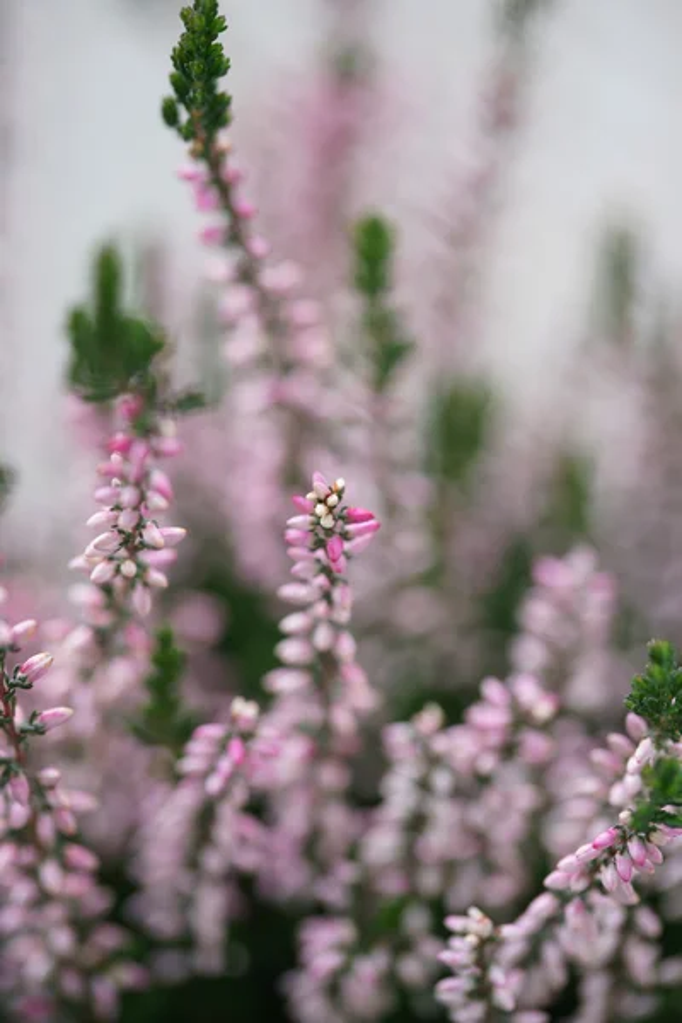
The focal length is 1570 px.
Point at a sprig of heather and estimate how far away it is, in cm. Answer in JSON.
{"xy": [317, 698], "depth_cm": 19.5}
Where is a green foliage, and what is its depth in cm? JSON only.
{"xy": [379, 299], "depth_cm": 21.7}
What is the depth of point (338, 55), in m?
0.29
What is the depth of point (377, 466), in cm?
23.4
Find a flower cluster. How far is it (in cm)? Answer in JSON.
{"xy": [203, 841], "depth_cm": 20.2}
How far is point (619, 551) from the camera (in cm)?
26.8
